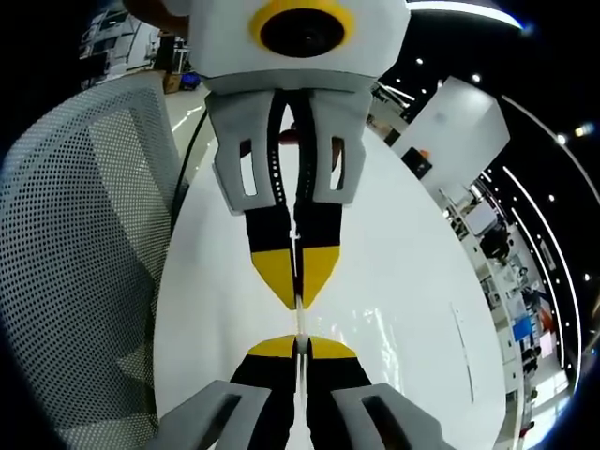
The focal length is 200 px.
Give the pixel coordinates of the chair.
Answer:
[84,234]

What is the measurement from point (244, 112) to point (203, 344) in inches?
6.69

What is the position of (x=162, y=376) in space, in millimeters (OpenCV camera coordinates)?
(-110, 109, 99)

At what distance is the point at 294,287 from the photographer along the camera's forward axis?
0.406 feet

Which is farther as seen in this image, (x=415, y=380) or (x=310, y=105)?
(x=415, y=380)

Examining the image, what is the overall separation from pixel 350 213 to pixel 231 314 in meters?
0.290

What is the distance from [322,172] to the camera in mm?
98

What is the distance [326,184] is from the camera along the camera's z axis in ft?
0.332

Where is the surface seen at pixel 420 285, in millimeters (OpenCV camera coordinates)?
(252, 98, 355)

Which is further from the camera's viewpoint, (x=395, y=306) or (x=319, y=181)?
(x=395, y=306)

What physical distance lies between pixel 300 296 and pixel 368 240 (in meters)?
0.259

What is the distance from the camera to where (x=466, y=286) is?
53.5 centimetres

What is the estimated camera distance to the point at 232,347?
14.7 cm

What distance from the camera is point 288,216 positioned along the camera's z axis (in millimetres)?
108

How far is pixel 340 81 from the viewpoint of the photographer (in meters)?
0.065

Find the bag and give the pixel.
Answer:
(300,323)

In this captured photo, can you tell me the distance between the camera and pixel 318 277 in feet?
0.393

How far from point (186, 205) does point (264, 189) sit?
0.528 ft

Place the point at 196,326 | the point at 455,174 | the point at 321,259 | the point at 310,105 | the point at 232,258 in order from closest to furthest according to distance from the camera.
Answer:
1. the point at 310,105
2. the point at 321,259
3. the point at 196,326
4. the point at 232,258
5. the point at 455,174
